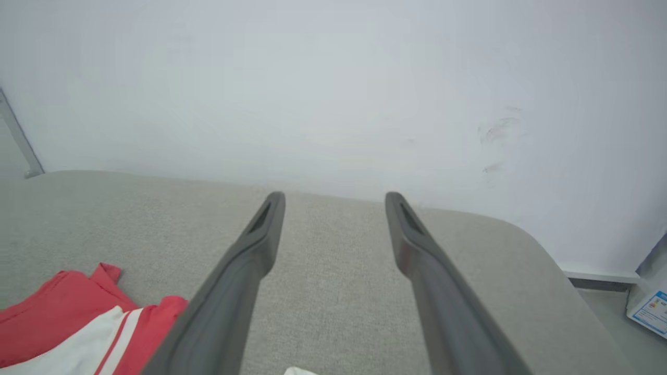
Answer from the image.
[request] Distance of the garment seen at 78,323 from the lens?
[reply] 24.0 centimeters.
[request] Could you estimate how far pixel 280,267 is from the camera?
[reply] 33.2 centimeters.
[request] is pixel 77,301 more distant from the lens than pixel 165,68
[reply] Nope.
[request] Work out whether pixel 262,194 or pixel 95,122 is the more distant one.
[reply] Pixel 95,122.
